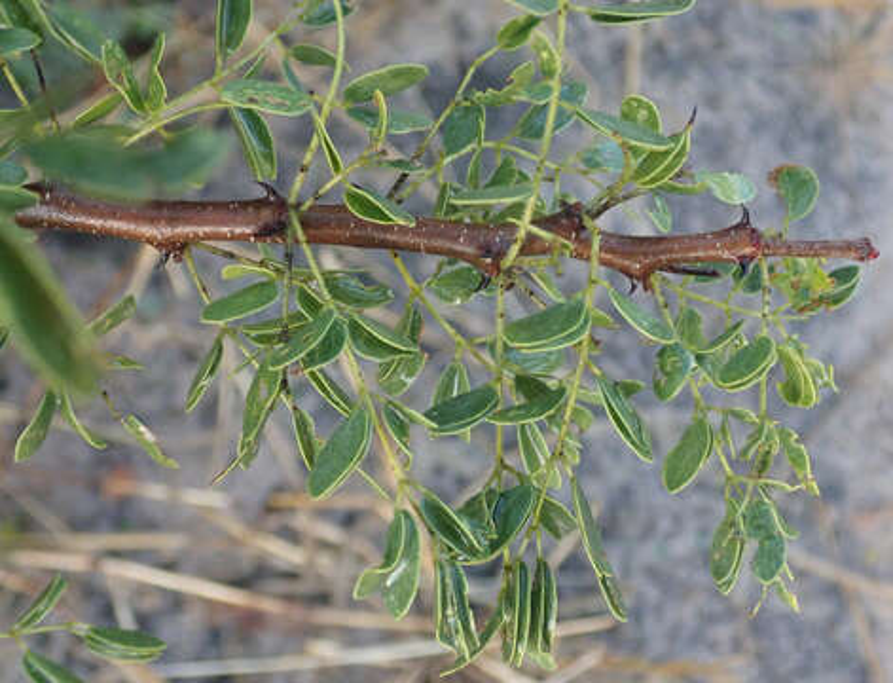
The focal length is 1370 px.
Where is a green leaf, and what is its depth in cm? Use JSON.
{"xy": [127, 162], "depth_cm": 13.9}
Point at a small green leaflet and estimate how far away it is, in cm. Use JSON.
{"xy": [342, 454], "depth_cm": 23.5}
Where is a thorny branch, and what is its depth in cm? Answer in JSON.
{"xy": [418, 238], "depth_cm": 25.0}
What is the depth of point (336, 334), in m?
0.232
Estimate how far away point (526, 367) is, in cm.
27.2
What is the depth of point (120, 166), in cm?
13.8
